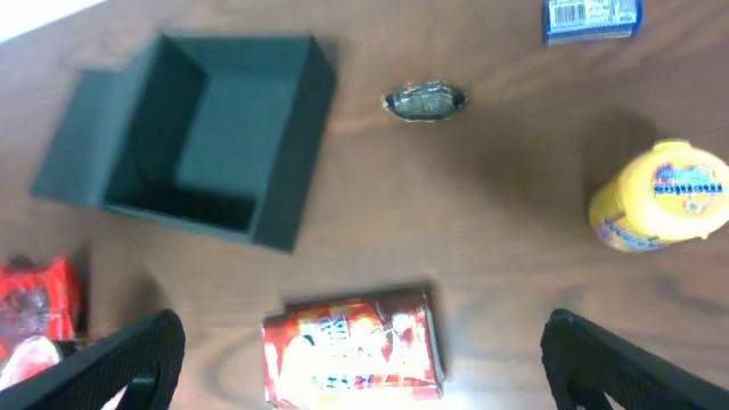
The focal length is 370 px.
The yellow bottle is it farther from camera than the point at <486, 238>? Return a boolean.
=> false
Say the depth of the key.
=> This photo doesn't show any key.
